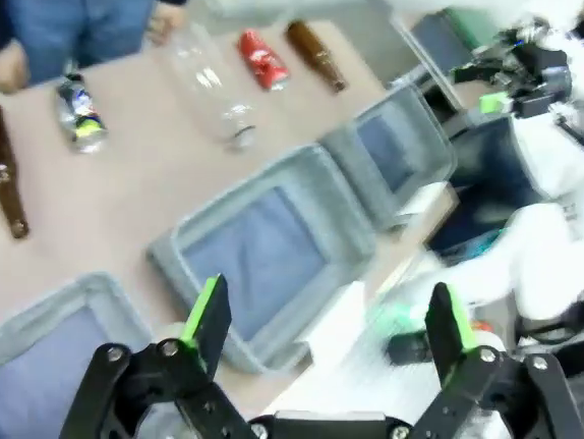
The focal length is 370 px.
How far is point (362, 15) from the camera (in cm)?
290.3
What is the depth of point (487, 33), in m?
1.773
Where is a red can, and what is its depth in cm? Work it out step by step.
Pixel: (271, 72)
Edge pixels: (250, 67), (274, 53)
Apparent size = sqrt((274 - 250)**2 + (67 - 53)**2) = 28 px
Physical size ~ 5.4 cm
Distance = focal length * physical size / apparent size = 370 * 5.4 / 28 = 71.4 cm
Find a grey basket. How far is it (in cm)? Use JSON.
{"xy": [289, 235], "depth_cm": 60.1}
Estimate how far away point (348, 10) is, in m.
2.815
